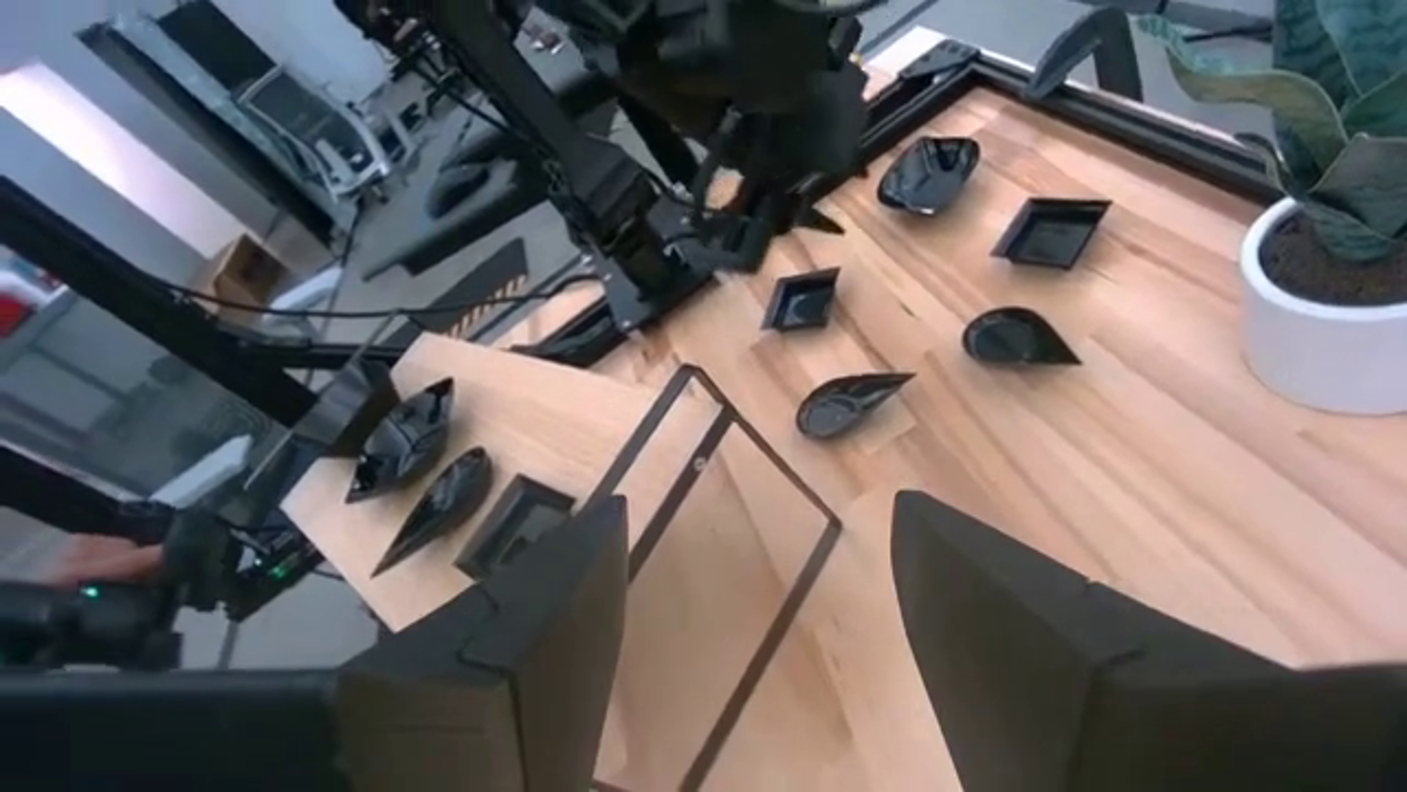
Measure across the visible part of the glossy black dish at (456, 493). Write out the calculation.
True size ≈ 9.6 cm
Opposite edges: (375, 575), (490, 460)
Size in pixels = √((490 − 375)² + (575 − 460)²) = 163 px
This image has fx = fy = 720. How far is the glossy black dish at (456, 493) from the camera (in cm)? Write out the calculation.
Depth = focal length × true size ÷ size in pixels = 720 × 9.6 ÷ 163 = 42.4 cm
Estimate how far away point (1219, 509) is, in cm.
35.7
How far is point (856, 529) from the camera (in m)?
0.462
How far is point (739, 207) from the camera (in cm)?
46.2
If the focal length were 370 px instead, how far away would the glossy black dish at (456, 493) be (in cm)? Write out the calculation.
Depth = focal length × true size ÷ size in pixels = 370 × 9.6 ÷ 163 = 21.8 cm
